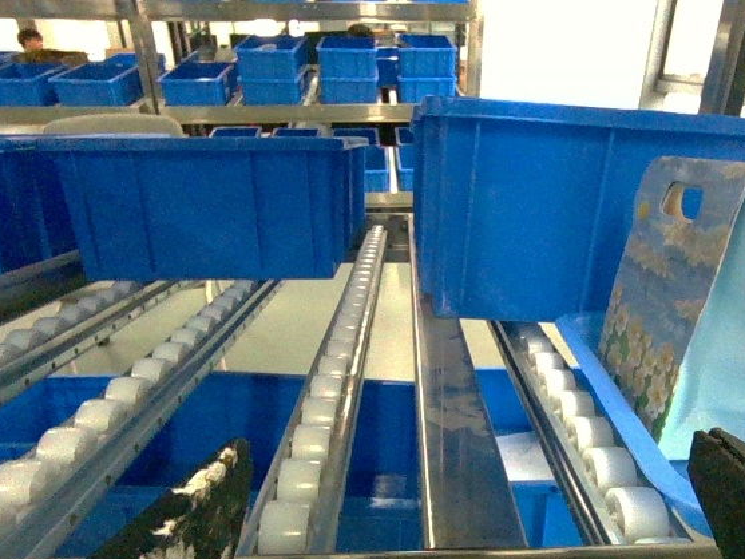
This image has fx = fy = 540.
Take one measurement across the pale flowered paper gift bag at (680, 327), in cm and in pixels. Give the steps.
True span ≈ 16.8 cm
Edges: (680, 158), (680, 459)
Span in the image = 459 − 158 = 301 px
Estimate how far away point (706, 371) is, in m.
0.274
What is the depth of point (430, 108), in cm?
39.5
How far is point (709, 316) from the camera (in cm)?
26.2
